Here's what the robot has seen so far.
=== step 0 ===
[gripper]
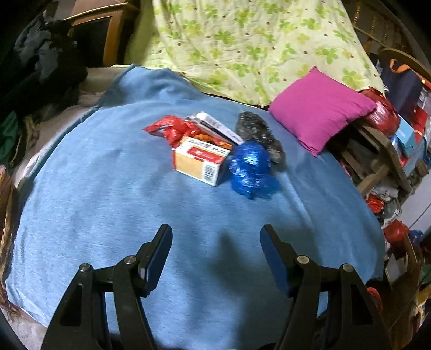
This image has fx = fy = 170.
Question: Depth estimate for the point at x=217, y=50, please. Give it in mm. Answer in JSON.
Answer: {"result_mm": 698}

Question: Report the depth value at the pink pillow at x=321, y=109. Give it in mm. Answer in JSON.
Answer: {"result_mm": 468}

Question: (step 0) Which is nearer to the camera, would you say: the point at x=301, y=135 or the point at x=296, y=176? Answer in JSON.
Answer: {"result": "point at x=296, y=176"}

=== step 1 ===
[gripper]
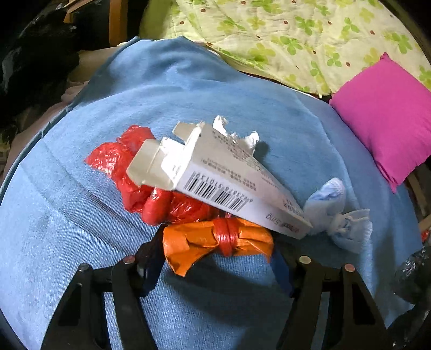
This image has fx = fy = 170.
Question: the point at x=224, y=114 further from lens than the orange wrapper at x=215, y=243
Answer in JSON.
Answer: {"result": true}

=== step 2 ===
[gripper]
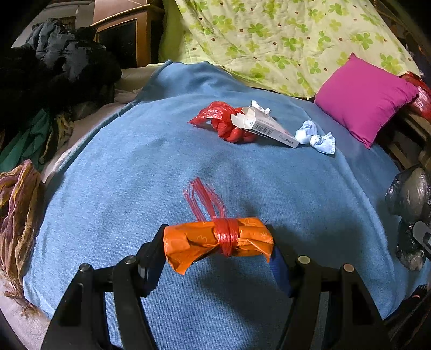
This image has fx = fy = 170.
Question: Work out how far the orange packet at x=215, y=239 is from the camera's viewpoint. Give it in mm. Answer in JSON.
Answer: {"result_mm": 93}

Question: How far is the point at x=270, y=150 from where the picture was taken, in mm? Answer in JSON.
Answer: {"result_mm": 258}

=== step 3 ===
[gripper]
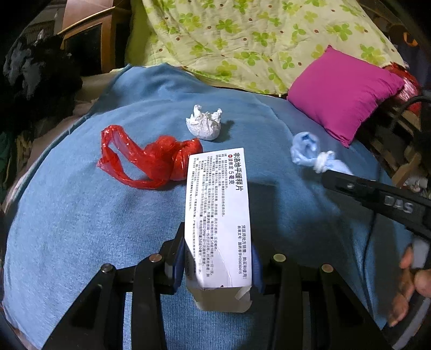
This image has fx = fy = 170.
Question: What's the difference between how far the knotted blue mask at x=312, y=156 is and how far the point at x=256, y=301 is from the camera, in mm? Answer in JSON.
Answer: {"result_mm": 31}

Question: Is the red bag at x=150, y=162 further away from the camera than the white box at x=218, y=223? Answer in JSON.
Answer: {"result": true}

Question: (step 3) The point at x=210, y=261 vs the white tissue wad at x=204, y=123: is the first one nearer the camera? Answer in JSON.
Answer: {"result": true}

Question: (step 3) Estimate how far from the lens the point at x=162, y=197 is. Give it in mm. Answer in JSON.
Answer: {"result_mm": 177}

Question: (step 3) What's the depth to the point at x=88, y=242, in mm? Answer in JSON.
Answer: {"result_mm": 122}

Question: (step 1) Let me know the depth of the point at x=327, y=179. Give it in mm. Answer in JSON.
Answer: {"result_mm": 171}

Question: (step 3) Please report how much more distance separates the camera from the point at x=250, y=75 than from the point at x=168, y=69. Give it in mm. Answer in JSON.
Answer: {"result_mm": 206}

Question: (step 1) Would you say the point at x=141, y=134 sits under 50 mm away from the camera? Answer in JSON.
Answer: {"result": false}

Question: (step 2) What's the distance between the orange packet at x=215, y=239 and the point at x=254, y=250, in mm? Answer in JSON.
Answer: {"result_mm": 24}

